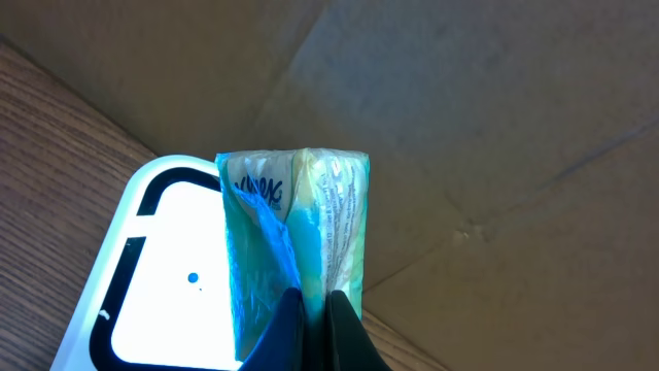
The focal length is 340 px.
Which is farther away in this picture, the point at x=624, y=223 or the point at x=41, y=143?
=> point at x=41, y=143
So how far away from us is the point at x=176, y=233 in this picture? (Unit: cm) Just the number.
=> 13.8
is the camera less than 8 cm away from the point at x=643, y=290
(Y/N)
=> N
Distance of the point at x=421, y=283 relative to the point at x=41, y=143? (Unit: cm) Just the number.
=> 26.9
